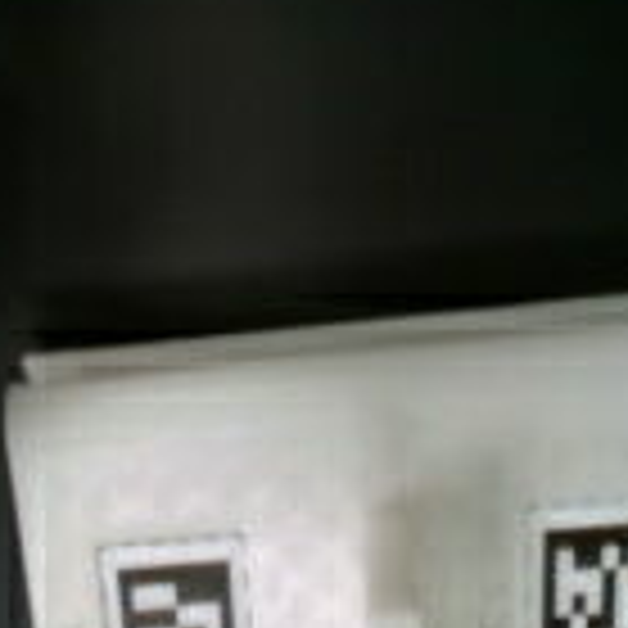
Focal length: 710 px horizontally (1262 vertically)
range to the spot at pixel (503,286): 0.126 m
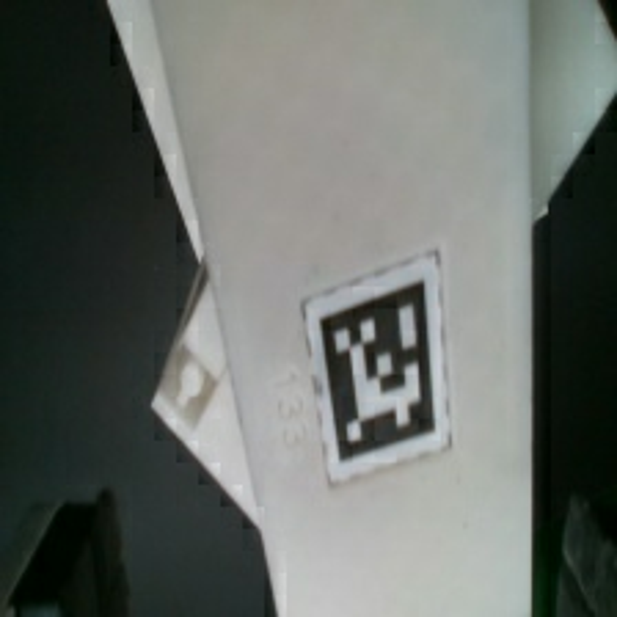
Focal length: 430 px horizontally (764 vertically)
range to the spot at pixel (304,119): 0.072 m
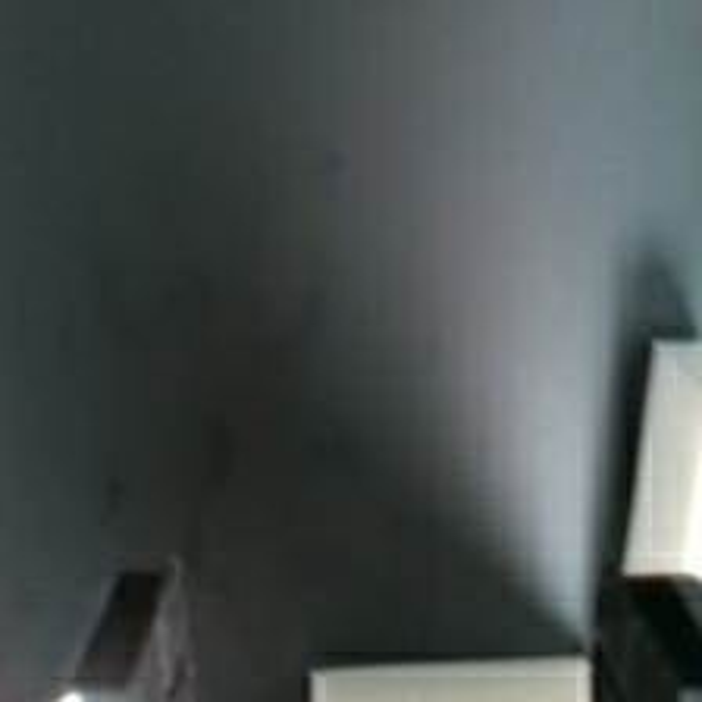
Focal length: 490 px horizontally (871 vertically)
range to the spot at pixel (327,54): 0.159 m
